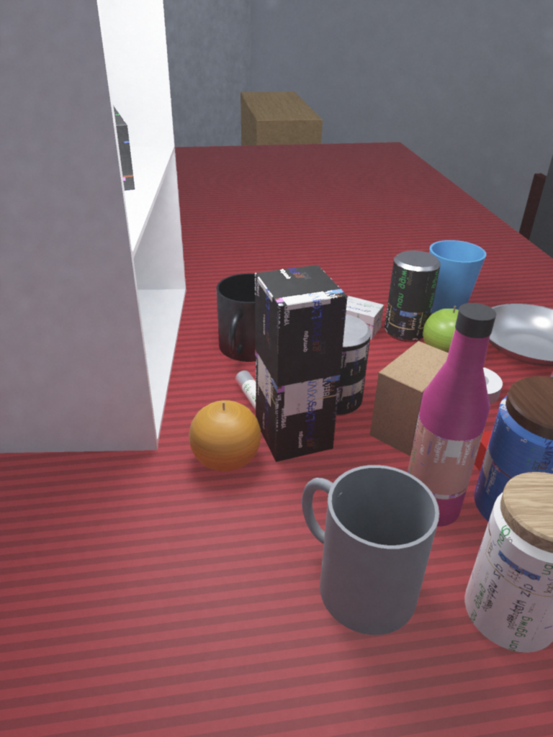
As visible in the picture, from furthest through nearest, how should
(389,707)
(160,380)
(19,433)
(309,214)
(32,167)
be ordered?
1. (309,214)
2. (160,380)
3. (19,433)
4. (32,167)
5. (389,707)

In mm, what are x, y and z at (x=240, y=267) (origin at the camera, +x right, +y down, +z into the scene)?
(-66, -189, 1089)

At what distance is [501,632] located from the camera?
0.47 meters

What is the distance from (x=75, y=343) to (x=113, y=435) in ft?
0.41

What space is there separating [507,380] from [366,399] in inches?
8.11

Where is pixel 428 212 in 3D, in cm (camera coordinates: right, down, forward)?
(35.0, -36.0, 135.0)

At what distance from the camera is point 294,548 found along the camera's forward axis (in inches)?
22.27

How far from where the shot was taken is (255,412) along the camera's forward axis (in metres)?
0.71

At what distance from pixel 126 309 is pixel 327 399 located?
23.1 centimetres

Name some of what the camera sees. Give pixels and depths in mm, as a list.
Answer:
- box [404,395]: 640 mm
- cup [456,273]: 889 mm

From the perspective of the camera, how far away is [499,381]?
76.8 cm

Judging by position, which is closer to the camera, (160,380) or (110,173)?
(110,173)

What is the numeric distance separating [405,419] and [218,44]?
13.373ft

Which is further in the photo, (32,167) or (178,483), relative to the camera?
(178,483)

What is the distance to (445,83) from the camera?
11.362 feet

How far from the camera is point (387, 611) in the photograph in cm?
47.5

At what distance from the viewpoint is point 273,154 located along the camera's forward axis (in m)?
1.75

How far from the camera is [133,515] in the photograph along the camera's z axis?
1.954ft
